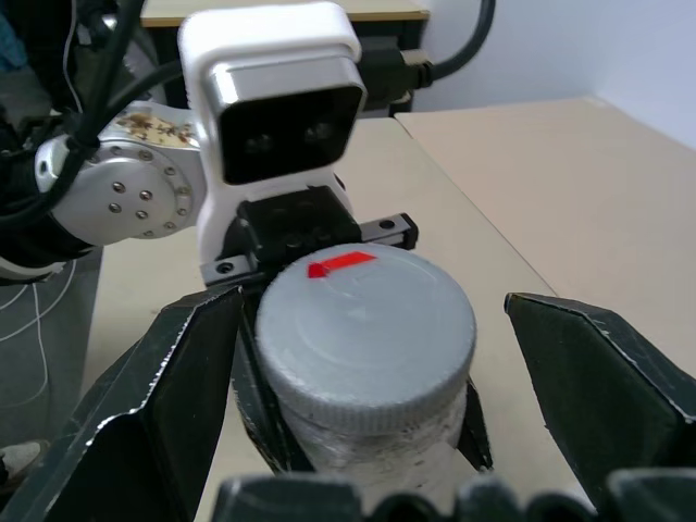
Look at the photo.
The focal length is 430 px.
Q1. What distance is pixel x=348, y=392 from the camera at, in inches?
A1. about 3 inches

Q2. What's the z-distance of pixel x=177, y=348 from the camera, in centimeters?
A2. about 7 centimeters

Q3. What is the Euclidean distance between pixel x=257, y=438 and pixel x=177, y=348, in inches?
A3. about 2 inches

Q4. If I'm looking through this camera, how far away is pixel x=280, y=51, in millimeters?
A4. about 106 millimeters

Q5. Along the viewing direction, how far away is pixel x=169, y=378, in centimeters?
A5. about 6 centimeters

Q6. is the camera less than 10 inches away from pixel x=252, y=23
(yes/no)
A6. yes

